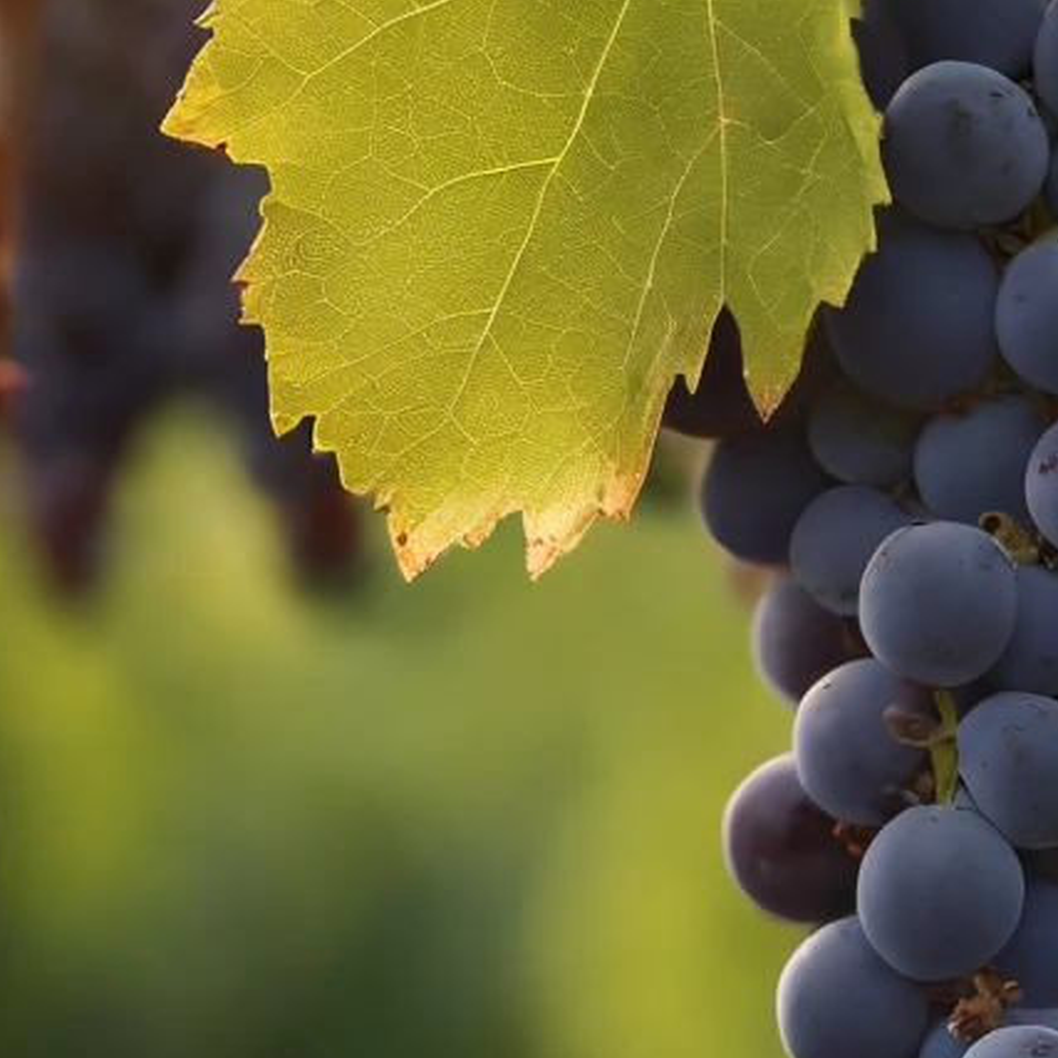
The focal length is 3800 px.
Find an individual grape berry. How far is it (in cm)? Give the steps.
Position in the image: (918, 315)
Opposite edges: (900, 400), (935, 224)
Apparent size = √((935 − 900)² + (400 − 224)²) = 179 px
Actual size ≈ 1.6 cm
Depth = focal length × actual size / apparent size = 3800 × 1.6 / 179 = 34.0 cm
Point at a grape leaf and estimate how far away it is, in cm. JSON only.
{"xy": [551, 68], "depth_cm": 34.0}
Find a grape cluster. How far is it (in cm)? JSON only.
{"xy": [992, 623], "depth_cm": 33.1}
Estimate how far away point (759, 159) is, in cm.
33.5
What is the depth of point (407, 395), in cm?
34.3
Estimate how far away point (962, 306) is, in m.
0.34
